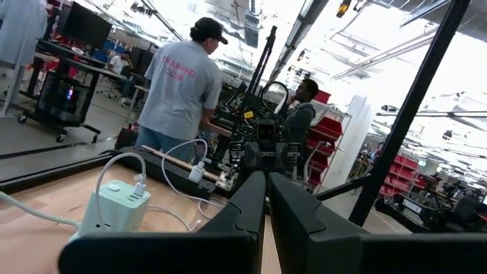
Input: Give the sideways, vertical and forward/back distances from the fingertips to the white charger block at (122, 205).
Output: left by 17.8 cm / down by 14.5 cm / forward by 18.8 cm
